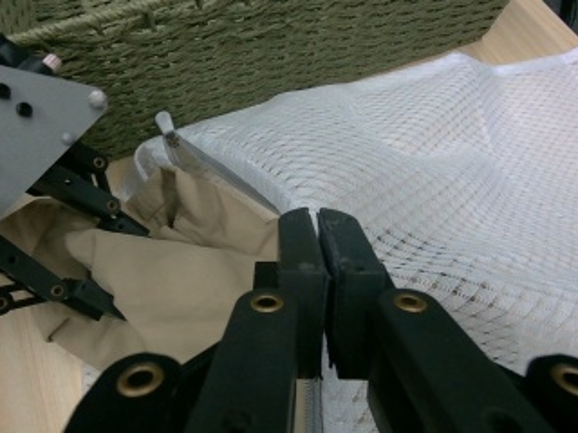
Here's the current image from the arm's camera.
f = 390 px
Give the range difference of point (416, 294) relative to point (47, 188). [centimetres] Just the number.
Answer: -10.6
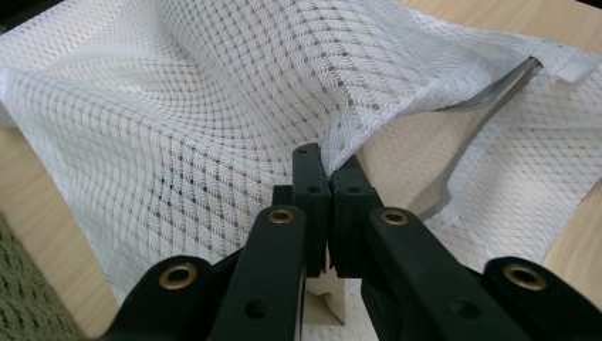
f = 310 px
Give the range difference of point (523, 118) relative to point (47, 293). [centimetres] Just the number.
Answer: 4.5
